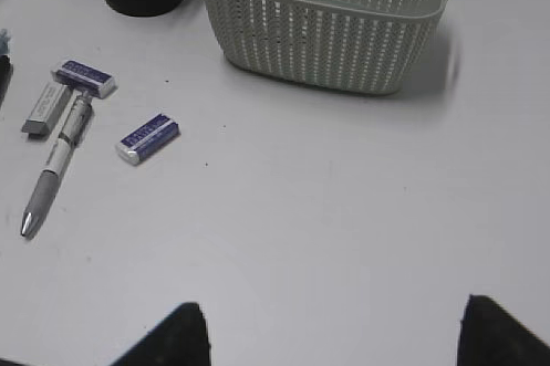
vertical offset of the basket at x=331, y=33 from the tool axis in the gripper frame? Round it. up: 3 centimetres
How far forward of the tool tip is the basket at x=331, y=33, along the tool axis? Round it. 36 centimetres
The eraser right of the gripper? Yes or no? no
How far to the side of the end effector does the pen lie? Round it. left: 20 centimetres
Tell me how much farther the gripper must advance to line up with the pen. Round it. 29 centimetres
